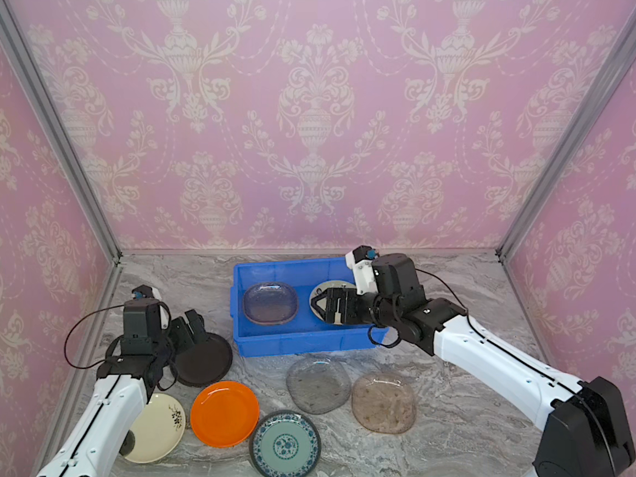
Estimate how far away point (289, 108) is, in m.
0.927
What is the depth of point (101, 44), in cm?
83.3
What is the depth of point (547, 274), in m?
1.083
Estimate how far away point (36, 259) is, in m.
0.908
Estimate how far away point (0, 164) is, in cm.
79.5
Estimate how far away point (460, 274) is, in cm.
118.2
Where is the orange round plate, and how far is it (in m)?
(224, 414), 0.906 m
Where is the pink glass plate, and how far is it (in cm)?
(267, 303), 109.1 cm
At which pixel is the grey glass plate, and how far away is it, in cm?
(317, 385), 95.7 cm
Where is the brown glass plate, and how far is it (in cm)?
(382, 404), 93.1 cm
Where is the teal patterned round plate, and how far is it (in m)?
(285, 447), 0.866 m
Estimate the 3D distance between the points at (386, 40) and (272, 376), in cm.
76.0
